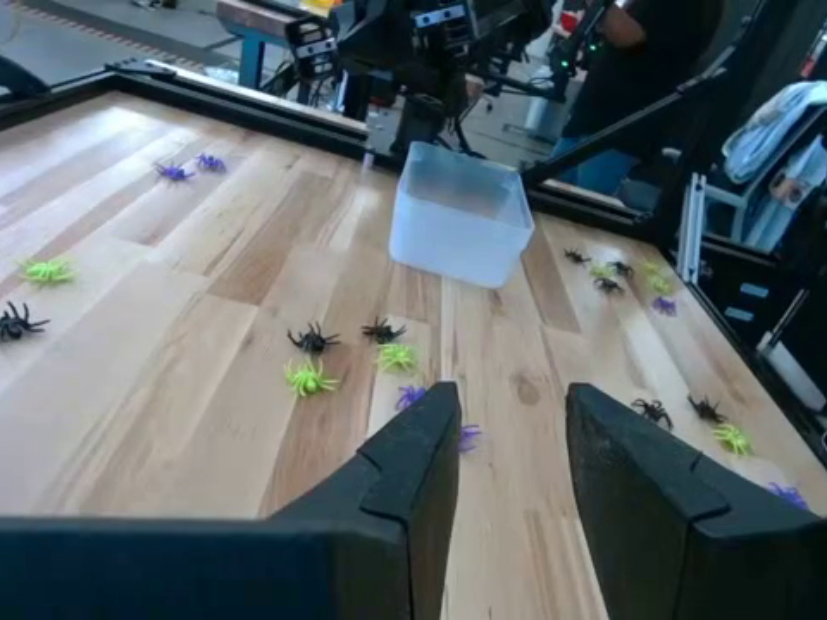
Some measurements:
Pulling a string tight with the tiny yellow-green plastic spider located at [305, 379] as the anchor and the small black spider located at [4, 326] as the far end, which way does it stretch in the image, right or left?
Left

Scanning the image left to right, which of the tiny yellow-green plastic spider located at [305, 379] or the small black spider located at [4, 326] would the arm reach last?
The tiny yellow-green plastic spider

